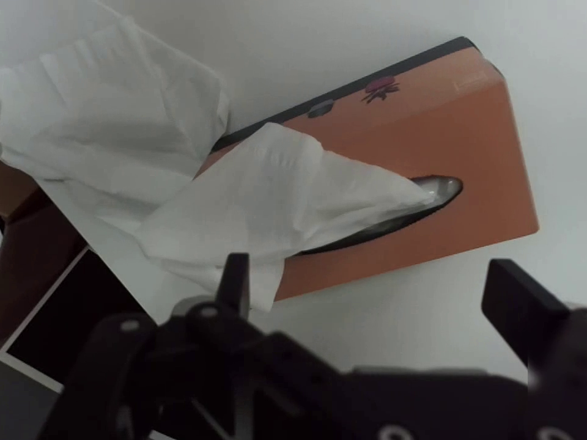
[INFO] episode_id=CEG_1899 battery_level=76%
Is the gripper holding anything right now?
No, the gripper's jaws are open and nothing is between their tips.
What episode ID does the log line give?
CEG_1899
Which is the closer of the two, the spot at pixel (537, 286) or the spot at pixel (332, 43)?
The spot at pixel (537, 286)
So which is further, the white protruding tissue at (258, 196) or the spot at pixel (285, 344)?
The white protruding tissue at (258, 196)
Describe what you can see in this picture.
An orange tissue box with white tissue coming out of its opening lies on a white surface, with more crumpled white tissue beside it and dark gripper jaws in the foreground.
When you look at this photo, can you tell me which of the two, the spot at pixel (299, 258) or the spot at pixel (553, 409), is positioned farther away from the camera that took it?
The spot at pixel (299, 258)
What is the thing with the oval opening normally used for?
It is used to store tissues and dispense them one at a time.
Give me the range from the camera to the spot at pixel (13, 409).
1185 mm
